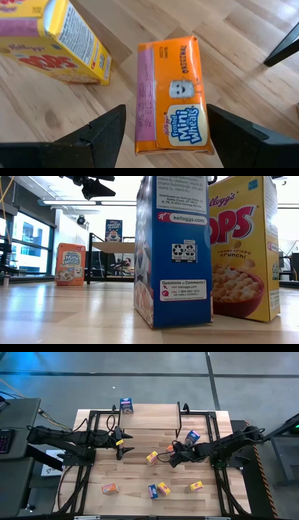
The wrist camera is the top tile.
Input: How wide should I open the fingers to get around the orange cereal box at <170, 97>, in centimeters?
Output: 4.0
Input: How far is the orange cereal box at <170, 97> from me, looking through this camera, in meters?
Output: 0.086
